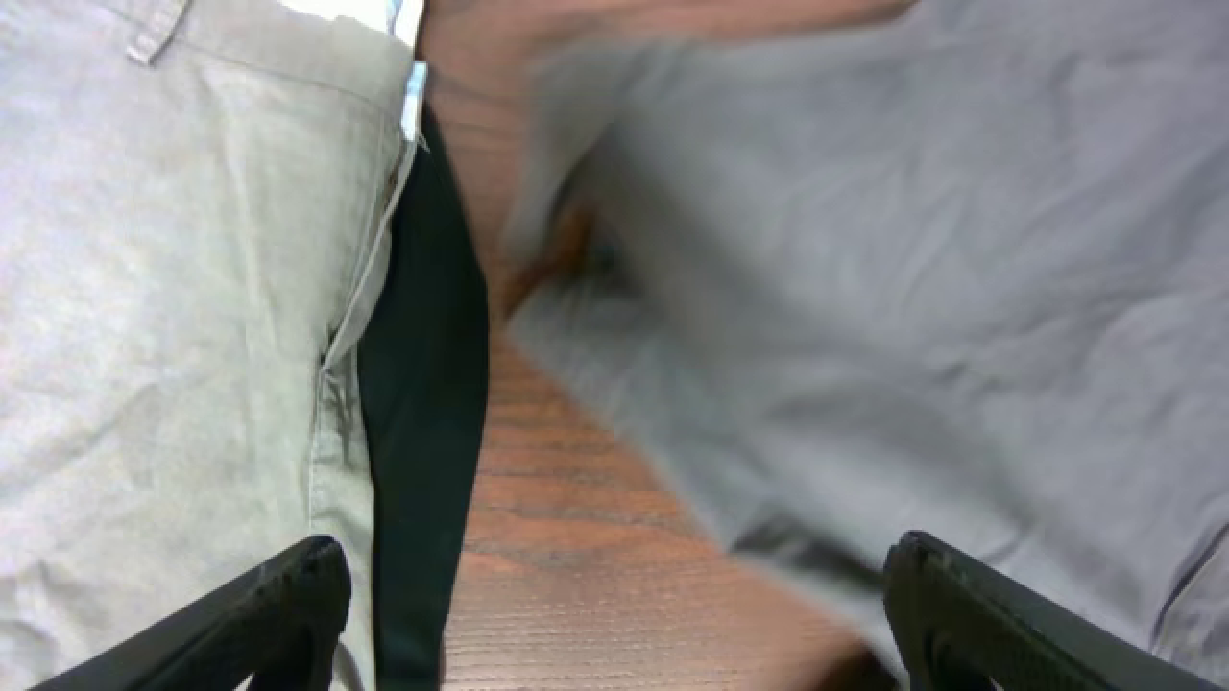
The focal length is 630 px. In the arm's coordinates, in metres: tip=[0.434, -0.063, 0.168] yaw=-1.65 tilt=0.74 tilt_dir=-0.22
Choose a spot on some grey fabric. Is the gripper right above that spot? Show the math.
Grey fabric: pixel (206, 156)
Where the gripper would land: (563, 537)
Offset right in the image ~ -0.152 m
Offset up in the image ~ 0.147 m
Image right, in the arm's axes = (cos(yaw), sin(yaw)) = (cos(-1.65), sin(-1.65)) = (-0.079, -0.997)
Image up, in the arm's axes = (-sin(yaw), cos(yaw)) = (0.997, -0.079)
Move = offset right * image right + offset up * image up = -0.152 * (-0.079, -0.997) + 0.147 * (0.997, -0.079) = (0.159, 0.140) m
Target = tip + move = (0.434, -0.063) + (0.159, 0.140) = (0.593, 0.077) m
Distance to move = sqrt(0.159**2 + 0.140**2) = 0.212 m
Lined up (within 0.02 m)? 0.212 >= 0.02, so no
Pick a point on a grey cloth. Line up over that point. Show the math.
Grey cloth: pixel (890, 325)
Where the gripper would land: (563, 537)
Offset right in the image ~ 0.154 m
Offset up in the image ~ 0.099 m
Image right, in the arm's axes = (cos(yaw), sin(yaw)) = (cos(-1.65), sin(-1.65)) = (-0.079, -0.997)
Image up, in the arm's axes = (-sin(yaw), cos(yaw)) = (0.997, -0.079)
Move = offset right * image right + offset up * image up = 0.154 * (-0.079, -0.997) + 0.099 * (0.997, -0.079) = (0.087, -0.161) m
Target = tip + move = (0.434, -0.063) + (0.087, -0.161) = (0.521, -0.224) m
Distance to move = sqrt(0.087**2 + (-0.161)**2) = 0.183 m
Lined up before the move (within 0.02 m)? 0.183 >= 0.02, so no
